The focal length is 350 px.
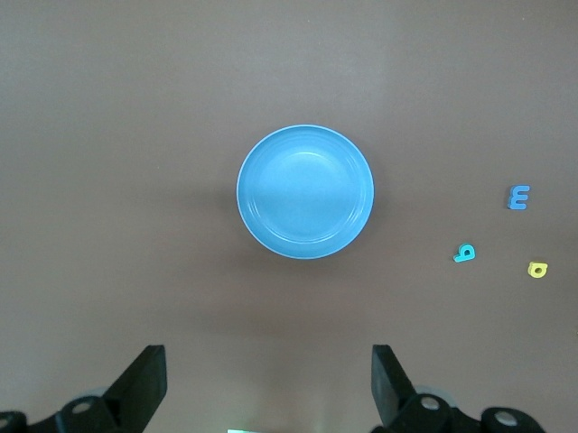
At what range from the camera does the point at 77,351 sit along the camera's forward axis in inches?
23.78

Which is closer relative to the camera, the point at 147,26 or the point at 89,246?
the point at 147,26

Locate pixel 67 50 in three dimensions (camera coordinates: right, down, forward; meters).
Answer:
(-0.311, -0.237, 0.481)

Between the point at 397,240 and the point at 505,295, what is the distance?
20.5 centimetres

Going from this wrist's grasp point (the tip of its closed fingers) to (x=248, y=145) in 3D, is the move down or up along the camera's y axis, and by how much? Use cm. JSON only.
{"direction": "up", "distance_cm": 17.1}

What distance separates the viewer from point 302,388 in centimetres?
61.5

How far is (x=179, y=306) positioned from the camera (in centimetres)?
57.8

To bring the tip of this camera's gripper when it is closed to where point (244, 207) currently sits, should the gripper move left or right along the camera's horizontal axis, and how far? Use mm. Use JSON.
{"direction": "left", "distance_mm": 59}

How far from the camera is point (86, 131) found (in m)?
0.509

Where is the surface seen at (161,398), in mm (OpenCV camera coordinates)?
(-55, 75, 147)

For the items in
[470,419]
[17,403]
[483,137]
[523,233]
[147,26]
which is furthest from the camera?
[17,403]

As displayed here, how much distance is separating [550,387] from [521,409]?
64 mm

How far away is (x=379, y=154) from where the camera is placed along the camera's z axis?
1.677 ft

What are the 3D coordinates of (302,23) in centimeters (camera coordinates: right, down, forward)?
(1.4, -26.6, 46.8)

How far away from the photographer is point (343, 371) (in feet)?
1.985

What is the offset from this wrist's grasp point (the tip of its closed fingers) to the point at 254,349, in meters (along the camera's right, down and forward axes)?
(-0.054, 0.159, 0.432)

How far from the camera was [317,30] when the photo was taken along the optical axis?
470mm

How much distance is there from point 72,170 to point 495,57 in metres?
0.629

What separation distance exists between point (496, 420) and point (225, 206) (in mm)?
473

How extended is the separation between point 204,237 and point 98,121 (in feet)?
0.747

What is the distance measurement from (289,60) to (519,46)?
1.027ft

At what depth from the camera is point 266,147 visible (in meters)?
0.499

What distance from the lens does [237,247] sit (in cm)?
55.0

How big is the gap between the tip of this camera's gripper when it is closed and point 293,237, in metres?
0.372

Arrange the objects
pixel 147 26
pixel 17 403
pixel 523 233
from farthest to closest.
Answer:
1. pixel 17 403
2. pixel 523 233
3. pixel 147 26

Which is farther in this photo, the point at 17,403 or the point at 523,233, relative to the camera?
the point at 17,403
